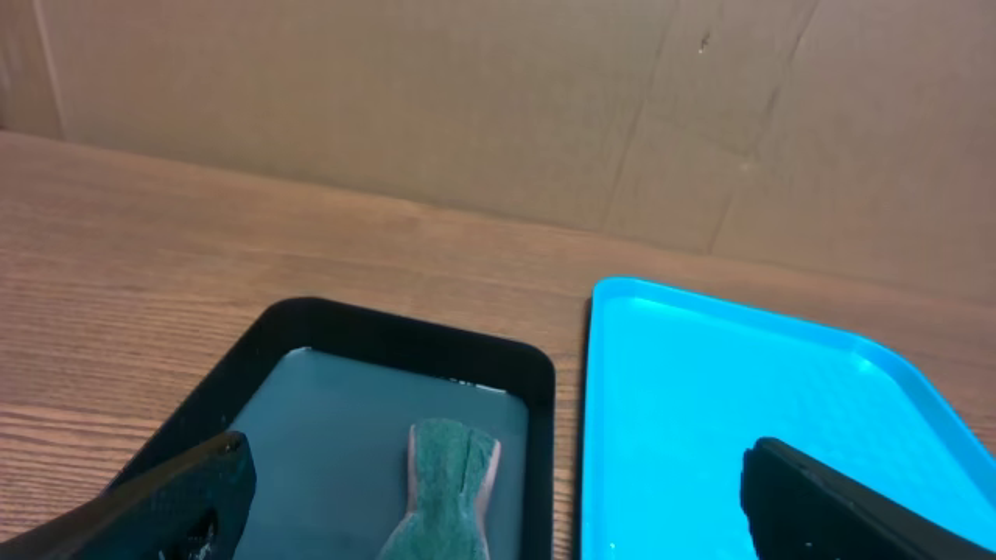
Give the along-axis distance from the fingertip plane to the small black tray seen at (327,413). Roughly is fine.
6 in ahead.
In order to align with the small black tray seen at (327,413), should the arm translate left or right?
Should be left.
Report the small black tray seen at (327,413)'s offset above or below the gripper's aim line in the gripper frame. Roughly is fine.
It's 5 in down in the gripper's frame.
